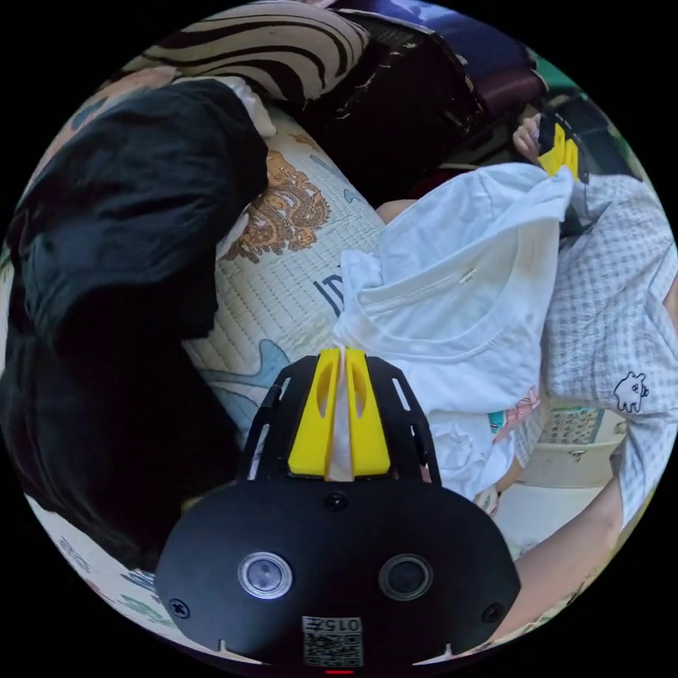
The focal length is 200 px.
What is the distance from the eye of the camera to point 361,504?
0.147 ft

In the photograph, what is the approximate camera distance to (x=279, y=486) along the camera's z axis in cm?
4.9

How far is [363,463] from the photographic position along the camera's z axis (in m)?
0.06

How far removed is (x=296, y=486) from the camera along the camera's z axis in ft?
0.16

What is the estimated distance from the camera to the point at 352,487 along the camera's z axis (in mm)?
50
